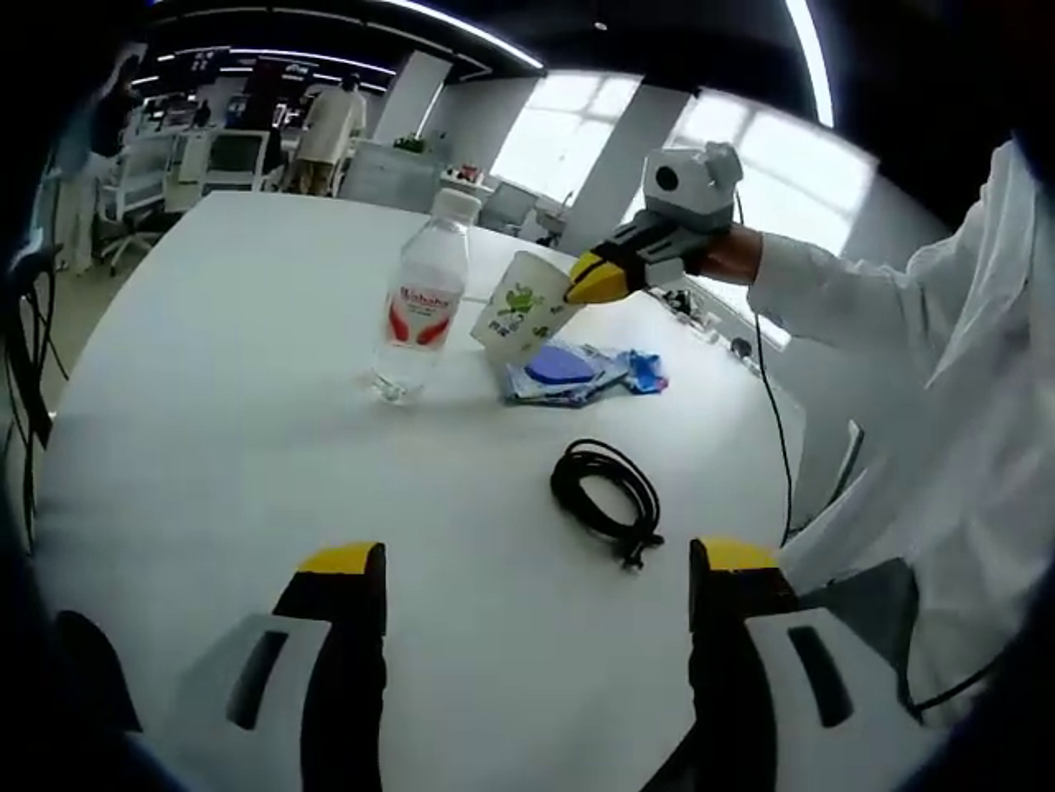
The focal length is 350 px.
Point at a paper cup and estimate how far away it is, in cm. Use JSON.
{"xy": [525, 312], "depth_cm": 26.3}
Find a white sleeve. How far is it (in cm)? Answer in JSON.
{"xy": [818, 309], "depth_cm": 26.2}
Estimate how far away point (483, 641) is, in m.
0.158
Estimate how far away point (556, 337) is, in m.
0.560
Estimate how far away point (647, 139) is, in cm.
243.6
